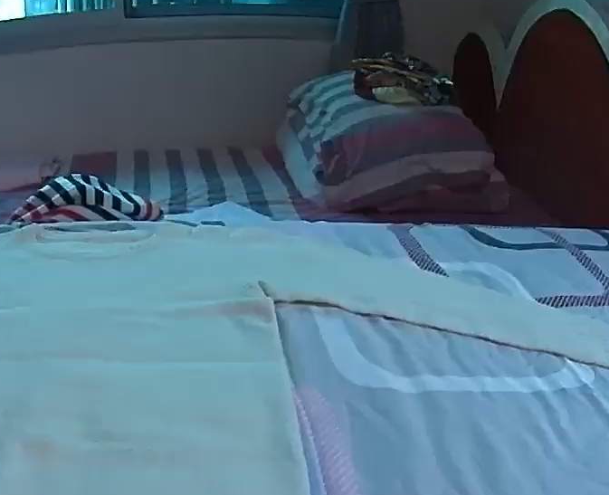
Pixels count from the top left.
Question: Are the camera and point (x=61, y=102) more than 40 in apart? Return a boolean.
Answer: True

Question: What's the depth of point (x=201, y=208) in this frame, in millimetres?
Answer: Approximately 1599 mm.

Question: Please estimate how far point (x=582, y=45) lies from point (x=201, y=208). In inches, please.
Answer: Approximately 41.3 in.

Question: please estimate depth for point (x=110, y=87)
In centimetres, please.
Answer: Approximately 213.6 cm.

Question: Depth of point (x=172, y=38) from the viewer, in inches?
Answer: Approximately 84.2 in.

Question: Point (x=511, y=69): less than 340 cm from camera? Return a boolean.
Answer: True

